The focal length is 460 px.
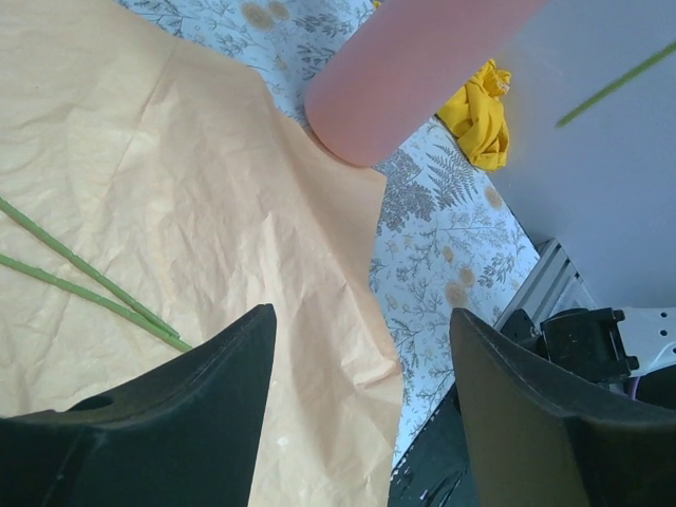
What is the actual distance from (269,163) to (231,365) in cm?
33.3

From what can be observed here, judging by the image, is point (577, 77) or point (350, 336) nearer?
point (350, 336)

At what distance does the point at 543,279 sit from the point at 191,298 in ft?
1.748

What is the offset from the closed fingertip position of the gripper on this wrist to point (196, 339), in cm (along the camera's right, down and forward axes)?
(-11.6, 4.5, 20.4)

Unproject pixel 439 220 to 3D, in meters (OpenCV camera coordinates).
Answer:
(0.133, -0.043, 0.584)

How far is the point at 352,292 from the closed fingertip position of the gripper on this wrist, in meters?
0.238

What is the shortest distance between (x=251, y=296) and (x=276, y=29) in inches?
13.66

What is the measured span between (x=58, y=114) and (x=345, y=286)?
25.7 centimetres

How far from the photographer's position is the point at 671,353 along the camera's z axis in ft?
1.275

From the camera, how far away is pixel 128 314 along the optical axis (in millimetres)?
328

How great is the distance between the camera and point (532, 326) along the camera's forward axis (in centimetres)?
59.0

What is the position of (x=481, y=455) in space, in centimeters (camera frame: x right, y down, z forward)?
(3.5, 5.0, 10.8)

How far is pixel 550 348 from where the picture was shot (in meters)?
0.447

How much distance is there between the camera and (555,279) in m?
0.698

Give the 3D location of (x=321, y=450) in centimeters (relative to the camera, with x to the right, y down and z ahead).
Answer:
(-1.3, 15.7, 36.2)

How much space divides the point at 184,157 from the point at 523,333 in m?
0.452

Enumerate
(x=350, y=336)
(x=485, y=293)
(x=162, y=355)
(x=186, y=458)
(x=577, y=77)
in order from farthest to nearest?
(x=577, y=77)
(x=485, y=293)
(x=350, y=336)
(x=162, y=355)
(x=186, y=458)

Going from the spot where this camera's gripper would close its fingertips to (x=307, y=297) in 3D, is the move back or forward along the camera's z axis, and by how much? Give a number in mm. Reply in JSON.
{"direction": "forward", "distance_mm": 235}

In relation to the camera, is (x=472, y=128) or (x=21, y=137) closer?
(x=21, y=137)

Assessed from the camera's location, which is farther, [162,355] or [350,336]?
[350,336]

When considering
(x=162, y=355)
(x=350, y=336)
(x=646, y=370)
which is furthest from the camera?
(x=646, y=370)

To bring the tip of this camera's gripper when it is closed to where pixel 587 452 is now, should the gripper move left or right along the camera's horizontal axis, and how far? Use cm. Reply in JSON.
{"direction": "right", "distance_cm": 2.2}

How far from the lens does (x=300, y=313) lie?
14.98 inches

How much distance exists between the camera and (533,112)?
0.689 m

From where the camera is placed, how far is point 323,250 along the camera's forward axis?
395mm

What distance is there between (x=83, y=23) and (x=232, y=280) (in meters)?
0.256

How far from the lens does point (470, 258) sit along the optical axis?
1.941ft
